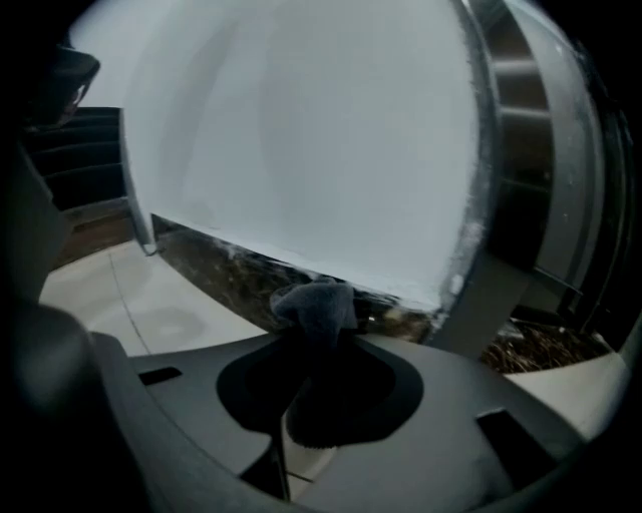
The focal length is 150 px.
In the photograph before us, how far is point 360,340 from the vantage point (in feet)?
0.264

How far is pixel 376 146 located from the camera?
111 mm

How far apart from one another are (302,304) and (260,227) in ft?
0.367

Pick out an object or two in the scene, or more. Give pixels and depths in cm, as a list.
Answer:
- dark speckled baseboard (231, 270): 18.2 cm
- bunched grey cloth (316, 303): 8.8 cm

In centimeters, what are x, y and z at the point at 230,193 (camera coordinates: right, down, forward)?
(-11.6, -7.3, 16.6)

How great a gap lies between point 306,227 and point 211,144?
190 millimetres

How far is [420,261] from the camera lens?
123 millimetres

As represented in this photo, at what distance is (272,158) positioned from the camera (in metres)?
0.139

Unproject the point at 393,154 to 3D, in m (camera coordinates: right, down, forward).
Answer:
(0.061, -0.083, 0.109)

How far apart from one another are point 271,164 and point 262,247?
0.297 ft

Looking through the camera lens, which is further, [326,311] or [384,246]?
[384,246]

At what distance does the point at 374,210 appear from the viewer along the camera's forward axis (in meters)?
0.125

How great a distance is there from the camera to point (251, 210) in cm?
16.2

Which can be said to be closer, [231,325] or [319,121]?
[319,121]

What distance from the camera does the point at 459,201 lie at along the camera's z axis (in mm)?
100

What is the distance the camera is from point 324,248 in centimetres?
14.7

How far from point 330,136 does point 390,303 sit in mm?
162

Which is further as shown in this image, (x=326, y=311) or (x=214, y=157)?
(x=214, y=157)
